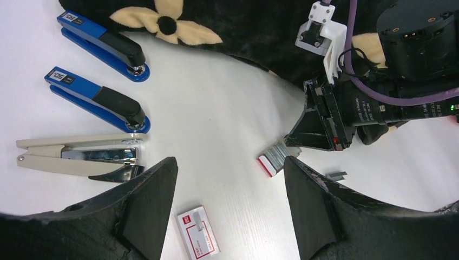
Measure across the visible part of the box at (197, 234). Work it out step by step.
Actual span ≈ 3.9 cm
Edges: (184, 240), (211, 229)
Span in pixels = sqrt((211 - 184)^2 + (240 - 229)^2) = 29 px
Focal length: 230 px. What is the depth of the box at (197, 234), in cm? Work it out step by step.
Depth = focal length * actual span / span in pixels = 230 * 3.9 / 29 = 30.9 cm
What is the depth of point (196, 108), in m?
0.393
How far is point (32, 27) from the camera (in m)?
0.365
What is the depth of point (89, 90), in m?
0.311
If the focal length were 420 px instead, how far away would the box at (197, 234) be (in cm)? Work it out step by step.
Depth = focal length * actual span / span in pixels = 420 * 3.9 / 29 = 56.5 cm
